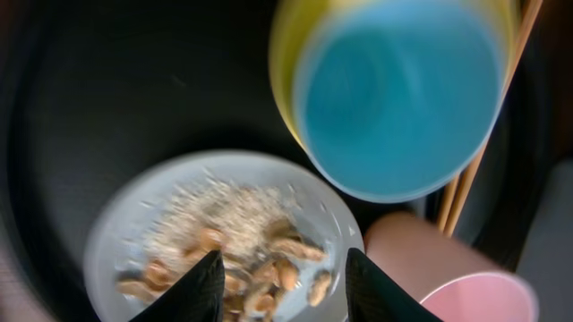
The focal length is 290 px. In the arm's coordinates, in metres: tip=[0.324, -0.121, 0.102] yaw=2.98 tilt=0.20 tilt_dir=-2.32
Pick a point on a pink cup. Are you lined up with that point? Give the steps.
Pink cup: pixel (452, 280)
Where the gripper would land: (269, 170)
Error right in the picture ~ 0.085 m
Error up in the picture ~ -0.035 m
Picture right, in the arm's axes = (cos(yaw), sin(yaw)) = (cos(2.98), sin(2.98)) = (-0.987, 0.161)
Picture up, in the arm's axes = (-sin(yaw), cos(yaw)) = (-0.161, -0.987)
Move = error right * picture right + error up * picture up = 0.085 * (-0.987, 0.161) + (-0.035) * (-0.161, -0.987) = (-0.078, 0.048) m
Target = tip + move = (0.324, -0.121) + (-0.078, 0.048) = (0.246, -0.073) m
Length of the move = sqrt((-0.078)**2 + 0.048**2) = 0.092 m
Lined up (within 0.02 m)? 0.092 >= 0.02, so no
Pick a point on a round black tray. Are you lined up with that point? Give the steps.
Round black tray: pixel (136, 88)
Where the gripper would land: (269, 170)
Error right in the picture ~ -0.079 m
Error up in the picture ~ 0.052 m
Picture right, in the arm's axes = (cos(yaw), sin(yaw)) = (cos(2.98), sin(2.98)) = (-0.987, 0.161)
Picture up, in the arm's axes = (-sin(yaw), cos(yaw)) = (-0.161, -0.987)
Move = error right * picture right + error up * picture up = -0.079 * (-0.987, 0.161) + 0.052 * (-0.161, -0.987) = (0.070, -0.064) m
Target = tip + move = (0.324, -0.121) + (0.070, -0.064) = (0.394, -0.185) m
Length of the move = sqrt(0.070**2 + (-0.064)**2) = 0.095 m
Lined up (within 0.02 m)? 0.095 >= 0.02, so no
